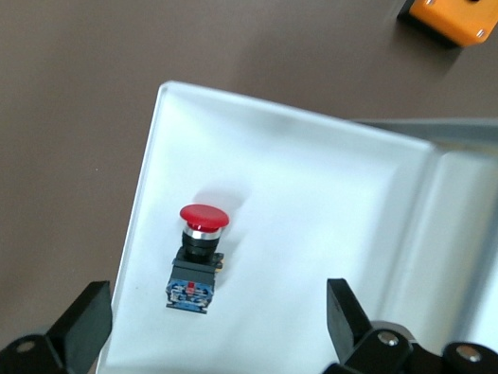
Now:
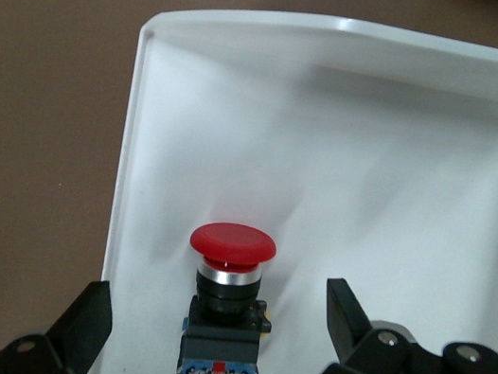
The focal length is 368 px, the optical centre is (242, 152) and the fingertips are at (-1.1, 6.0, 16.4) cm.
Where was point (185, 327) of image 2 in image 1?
[174, 262]
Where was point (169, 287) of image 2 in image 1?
[167, 239]
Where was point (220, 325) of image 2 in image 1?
[193, 261]
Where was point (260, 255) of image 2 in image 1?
[220, 223]
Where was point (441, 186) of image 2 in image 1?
[342, 191]
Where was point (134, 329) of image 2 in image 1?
[145, 263]
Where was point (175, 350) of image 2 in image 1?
[167, 274]
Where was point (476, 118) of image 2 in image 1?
[367, 152]
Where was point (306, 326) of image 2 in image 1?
[249, 271]
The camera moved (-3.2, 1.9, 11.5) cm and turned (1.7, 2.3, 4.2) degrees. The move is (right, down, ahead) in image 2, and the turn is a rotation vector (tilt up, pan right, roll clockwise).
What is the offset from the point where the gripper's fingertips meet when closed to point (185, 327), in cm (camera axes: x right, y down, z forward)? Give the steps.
Same point in image 1: (174, 262)
Lens distortion: small
Without the rotation = (174, 262) rotated by (-1.7, -2.3, -4.2) degrees = (167, 280)
Shift in y = 280 - 327 = -47 px
Pixels from centre = 280 - 152 = 128 px
Depth = (focal length × move down - pixels from centre × move ahead) / shift = (368 × 1.9 - 128 × 11.5) / (-47) = (699.2 - 1472) / (-47) = -772.8 / (-47) = 16.4 cm
Right of the camera = (x - centre x) × depth / focal length = (185 - 242) × 16.4 / 368 = -2.5 cm
Down from the camera = (y - centre y) × depth / focal length = (327 - 152) × 16.4 / 368 = 7.8 cm
Offset = (right, down, depth) - fingertips = (-2.5, 7.8, 16.4) - (-1.1, 6.0, 16.4) = (-1.4, 1.8, 0.0) cm
Between the fingers? no
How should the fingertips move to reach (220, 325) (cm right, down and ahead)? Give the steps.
Same point in image 1: (193, 261)
Lens distortion: small
Without the rotation = (193, 261) rotated by (-1.7, -2.3, -4.2) degrees = (186, 278)
Shift in y = 278 - 325 = -47 px
Pixels from centre = 278 - 152 = 126 px
Depth = (focal length × move down - pixels from centre × move ahead) / shift = (368 × 1.9 - 126 × 11.5) / (-47) = (699.2 - 1449) / (-47) = -749.8 / (-47) = 16.0 cm
Right of the camera = (x - centre x) × depth / focal length = (220 - 242) × 16.0 / 368 = -1.0 cm
Down from the camera = (y - centre y) × depth / focal length = (325 - 152) × 16.0 / 368 = 7.5 cm
Offset = (right, down, depth) - fingertips = (-1.0, 7.5, 16.0) - (-1.1, 6.0, 16.4) = (0.1, 1.5, -0.4) cm
Between the fingers? maybe
